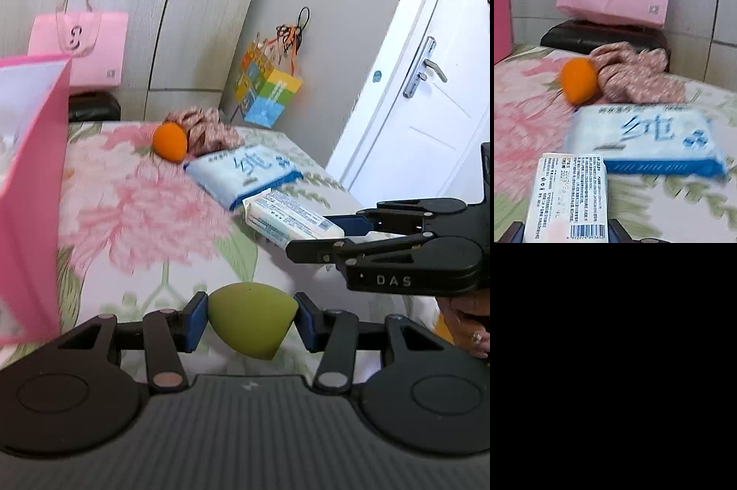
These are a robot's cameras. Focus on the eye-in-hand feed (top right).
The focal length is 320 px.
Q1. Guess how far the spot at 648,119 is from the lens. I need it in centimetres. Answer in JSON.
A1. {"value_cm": 26.2}

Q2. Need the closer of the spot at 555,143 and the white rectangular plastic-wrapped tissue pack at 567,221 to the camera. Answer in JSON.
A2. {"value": "white rectangular plastic-wrapped tissue pack at 567,221"}

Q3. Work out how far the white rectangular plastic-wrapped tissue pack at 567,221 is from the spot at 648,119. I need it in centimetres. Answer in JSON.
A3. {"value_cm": 14.2}

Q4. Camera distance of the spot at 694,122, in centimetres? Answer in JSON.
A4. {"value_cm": 25.5}

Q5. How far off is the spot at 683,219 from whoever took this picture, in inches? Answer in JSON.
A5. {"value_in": 8.0}

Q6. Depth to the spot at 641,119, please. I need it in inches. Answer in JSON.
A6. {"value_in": 10.4}

